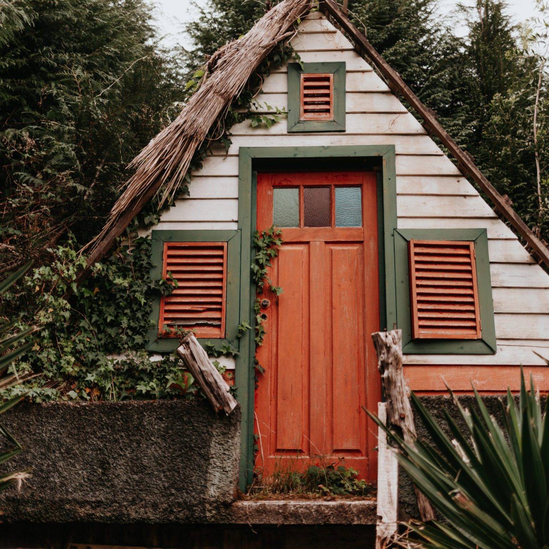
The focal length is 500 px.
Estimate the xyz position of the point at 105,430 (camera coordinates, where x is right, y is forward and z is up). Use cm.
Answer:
(-104, 309, -96)

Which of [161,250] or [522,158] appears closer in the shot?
[161,250]

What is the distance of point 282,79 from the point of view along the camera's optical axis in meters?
4.06

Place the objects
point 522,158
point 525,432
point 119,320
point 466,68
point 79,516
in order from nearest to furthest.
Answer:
point 525,432, point 79,516, point 119,320, point 522,158, point 466,68

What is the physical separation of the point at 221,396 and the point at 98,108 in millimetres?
3271

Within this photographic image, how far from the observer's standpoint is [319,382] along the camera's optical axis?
145 inches

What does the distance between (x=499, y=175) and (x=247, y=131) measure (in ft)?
12.1

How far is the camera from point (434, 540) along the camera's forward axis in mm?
1915

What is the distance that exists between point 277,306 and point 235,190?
937mm

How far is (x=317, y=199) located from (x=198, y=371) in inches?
68.2

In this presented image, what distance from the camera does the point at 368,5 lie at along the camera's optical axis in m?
7.98

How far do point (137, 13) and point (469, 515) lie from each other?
7.83 metres

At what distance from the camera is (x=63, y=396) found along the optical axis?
332cm

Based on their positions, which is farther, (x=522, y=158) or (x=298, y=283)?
(x=522, y=158)

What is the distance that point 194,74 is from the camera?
13.7ft

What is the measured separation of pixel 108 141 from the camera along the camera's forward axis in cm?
432

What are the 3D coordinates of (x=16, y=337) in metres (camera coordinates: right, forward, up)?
(-1.22, 2.38, -0.30)

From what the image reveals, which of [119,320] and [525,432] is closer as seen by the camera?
[525,432]

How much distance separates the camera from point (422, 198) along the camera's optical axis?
148 inches

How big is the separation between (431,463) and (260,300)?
2002 mm

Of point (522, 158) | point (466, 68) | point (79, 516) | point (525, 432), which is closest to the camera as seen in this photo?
point (525, 432)

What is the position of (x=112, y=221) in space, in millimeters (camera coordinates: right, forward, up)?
(-1166, 3633, 385)

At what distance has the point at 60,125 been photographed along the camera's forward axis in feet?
14.3
